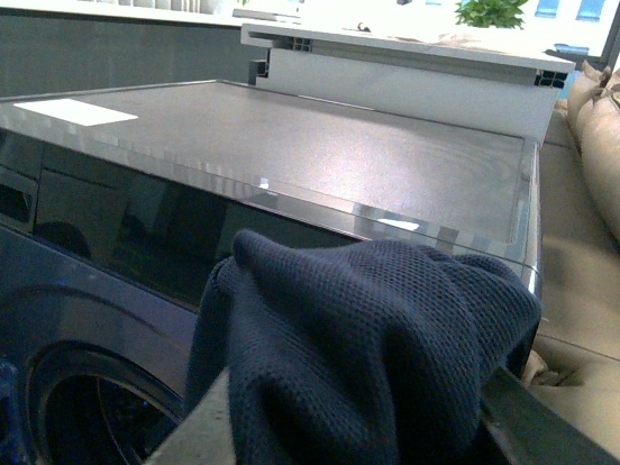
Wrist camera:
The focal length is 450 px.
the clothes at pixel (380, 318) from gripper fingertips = 4 cm
